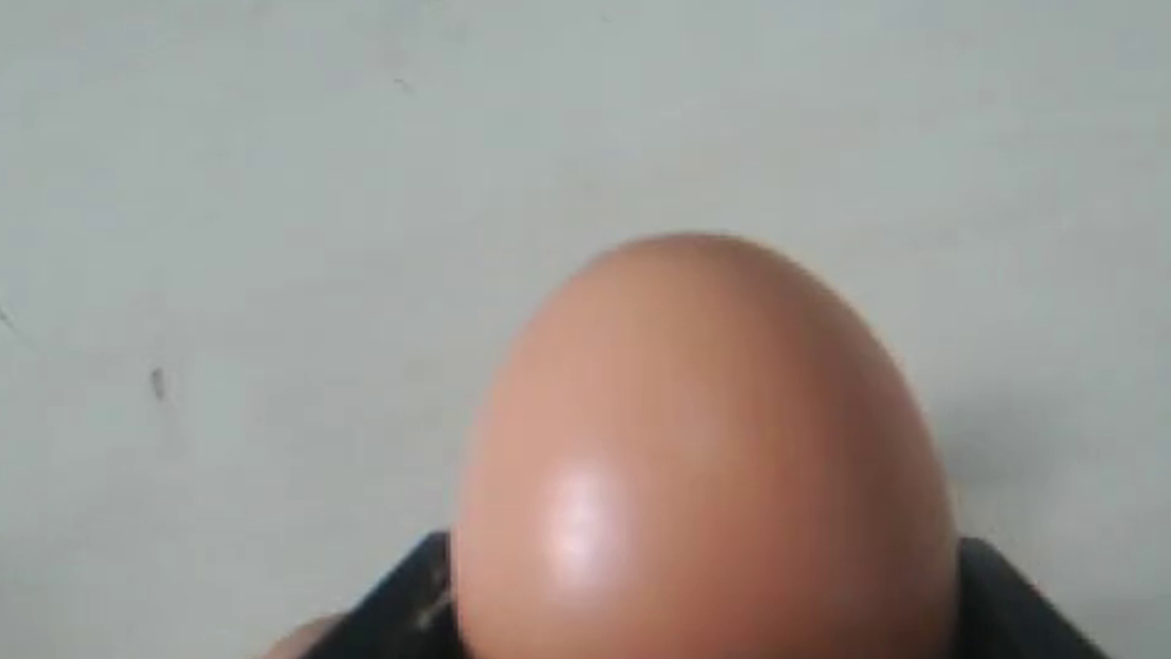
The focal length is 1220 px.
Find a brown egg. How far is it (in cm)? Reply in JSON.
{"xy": [706, 546], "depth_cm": 8.8}
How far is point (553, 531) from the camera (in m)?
0.09
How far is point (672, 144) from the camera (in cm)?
28.5
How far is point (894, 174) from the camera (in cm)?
27.4
